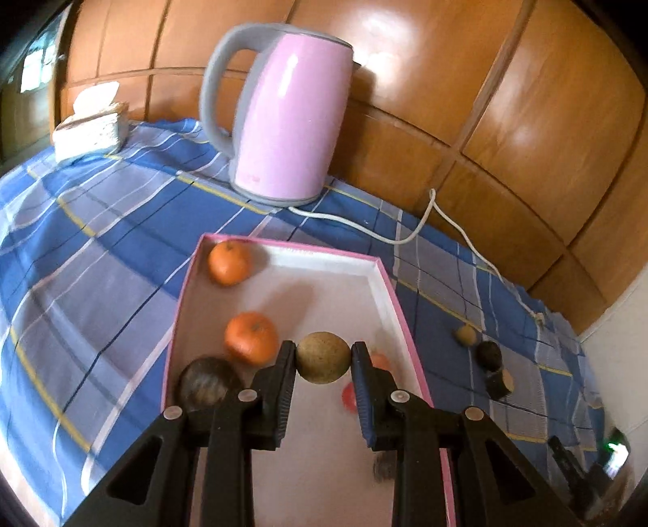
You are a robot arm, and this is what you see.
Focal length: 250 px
(1) What distance is the tray at <386, 283> from the camera at?
Solution: 24.9 centimetres
(2) Please determine how far apart the brown fruit at <323, 358> and the tray at <386, 283> are.
Solution: 16.0 centimetres
(3) which one is more distant pixel <508, 342> or the brown fruit at <323, 358>
Solution: pixel <508, 342>
(4) Is pixel <474, 174> set back farther from the camera than pixel <122, 378>? Reply YES or NO.
Solution: YES
(5) Depth of pixel <415, 334> from the viewer?
Solution: 26.1 centimetres
